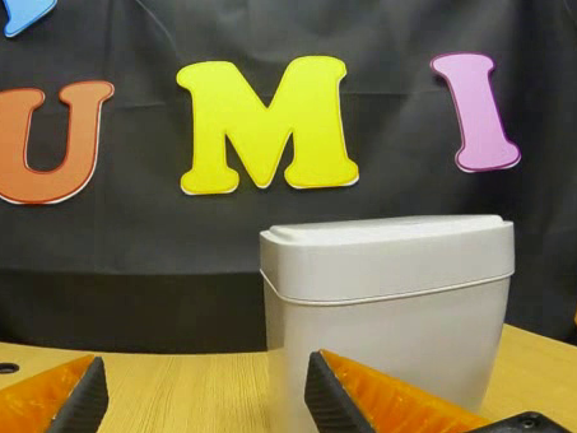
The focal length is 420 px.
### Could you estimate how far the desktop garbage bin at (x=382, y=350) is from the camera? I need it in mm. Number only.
250

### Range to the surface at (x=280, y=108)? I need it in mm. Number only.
732

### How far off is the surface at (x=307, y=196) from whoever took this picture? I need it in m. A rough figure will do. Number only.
0.73

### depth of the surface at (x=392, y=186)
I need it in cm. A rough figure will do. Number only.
75

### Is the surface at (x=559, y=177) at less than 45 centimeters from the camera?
No.

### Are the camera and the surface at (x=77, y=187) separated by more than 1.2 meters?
No.

